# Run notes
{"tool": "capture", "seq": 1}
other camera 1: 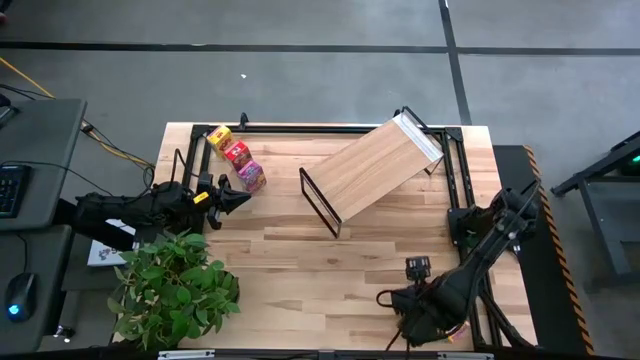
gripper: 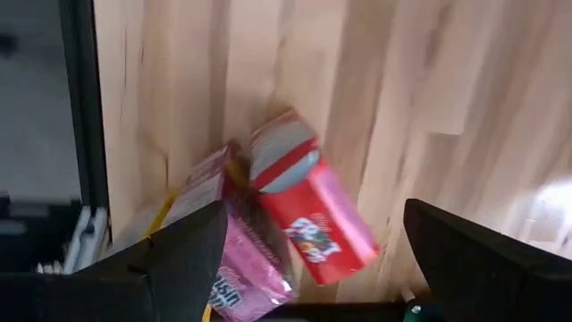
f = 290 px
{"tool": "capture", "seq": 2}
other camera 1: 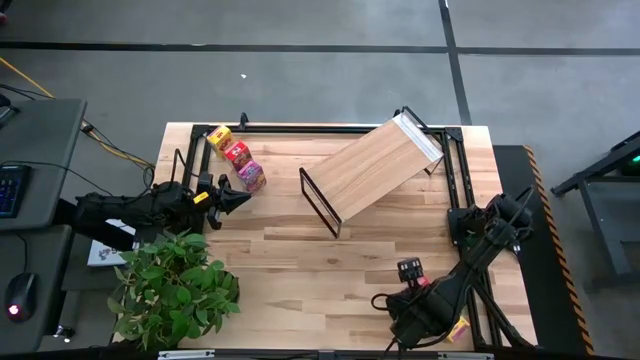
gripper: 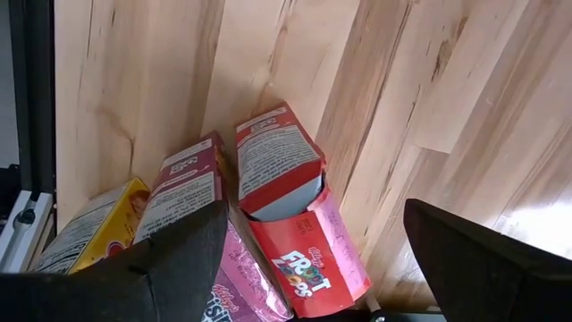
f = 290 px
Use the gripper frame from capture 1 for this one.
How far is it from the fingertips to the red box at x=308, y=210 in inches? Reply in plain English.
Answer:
The distance from the fingertips to the red box at x=308, y=210 is 1.2 in.
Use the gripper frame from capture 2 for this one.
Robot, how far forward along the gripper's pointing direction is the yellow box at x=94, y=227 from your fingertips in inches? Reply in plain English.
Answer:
The fingertips would come level with the yellow box at x=94, y=227 after a forward move of 1.9 in.
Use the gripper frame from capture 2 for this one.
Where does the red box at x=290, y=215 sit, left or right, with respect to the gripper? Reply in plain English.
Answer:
To line up with the red box at x=290, y=215, the gripper must shift left.
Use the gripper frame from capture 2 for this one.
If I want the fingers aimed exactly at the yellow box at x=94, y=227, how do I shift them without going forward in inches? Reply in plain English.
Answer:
Aiming the tool tip at the yellow box at x=94, y=227 without moving forward requires 5.0 in left and 1.6 in down.
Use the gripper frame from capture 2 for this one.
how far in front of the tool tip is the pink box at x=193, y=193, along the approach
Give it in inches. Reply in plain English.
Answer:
The axial distance from the jaws to the pink box at x=193, y=193 is 1.1 in.
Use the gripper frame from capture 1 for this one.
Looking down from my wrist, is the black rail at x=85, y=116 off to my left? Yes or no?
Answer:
Yes.
